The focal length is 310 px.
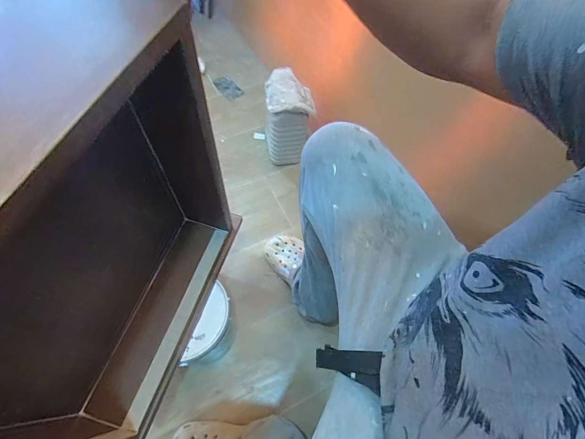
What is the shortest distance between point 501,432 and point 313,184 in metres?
0.336

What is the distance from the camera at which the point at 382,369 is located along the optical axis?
0.355 metres

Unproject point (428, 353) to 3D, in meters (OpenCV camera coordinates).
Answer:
(0.138, 0.135, 0.313)

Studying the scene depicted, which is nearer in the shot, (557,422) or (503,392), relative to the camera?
(557,422)

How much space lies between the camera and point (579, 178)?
0.699 ft

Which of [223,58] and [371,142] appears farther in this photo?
[223,58]

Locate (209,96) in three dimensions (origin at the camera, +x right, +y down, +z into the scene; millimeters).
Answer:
(-297, -440, 1108)

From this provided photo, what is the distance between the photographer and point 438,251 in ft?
1.422

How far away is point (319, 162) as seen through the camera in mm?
445

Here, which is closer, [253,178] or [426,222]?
[426,222]

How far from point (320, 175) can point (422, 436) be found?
1.043ft

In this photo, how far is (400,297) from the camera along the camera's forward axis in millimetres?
409

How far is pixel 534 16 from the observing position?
0.238 m

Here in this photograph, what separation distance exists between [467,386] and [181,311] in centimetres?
46.5

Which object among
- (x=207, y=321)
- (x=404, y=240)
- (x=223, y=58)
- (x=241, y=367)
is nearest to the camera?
(x=404, y=240)

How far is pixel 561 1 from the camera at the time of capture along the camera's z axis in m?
0.226

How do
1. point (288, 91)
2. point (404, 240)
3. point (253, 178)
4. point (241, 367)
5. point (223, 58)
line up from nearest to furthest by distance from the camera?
point (404, 240) < point (241, 367) < point (288, 91) < point (253, 178) < point (223, 58)

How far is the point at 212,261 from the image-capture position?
1.997ft

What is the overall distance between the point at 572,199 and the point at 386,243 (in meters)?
0.222

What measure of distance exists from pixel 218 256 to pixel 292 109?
42.8cm

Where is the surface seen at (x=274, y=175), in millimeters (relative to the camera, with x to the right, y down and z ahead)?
(-58, -142, 1013)

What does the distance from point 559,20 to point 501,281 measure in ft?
0.663

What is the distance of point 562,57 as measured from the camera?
8.90 inches
